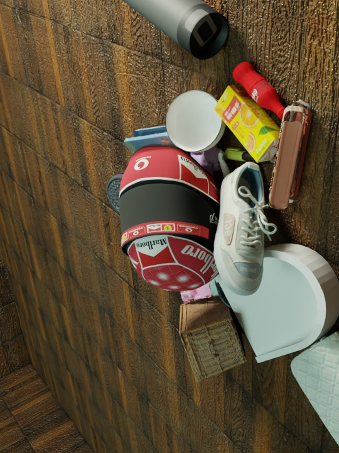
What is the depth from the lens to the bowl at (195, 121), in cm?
108.4
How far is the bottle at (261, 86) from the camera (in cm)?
94.6
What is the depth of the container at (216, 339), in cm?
123.4
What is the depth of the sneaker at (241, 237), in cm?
100.8
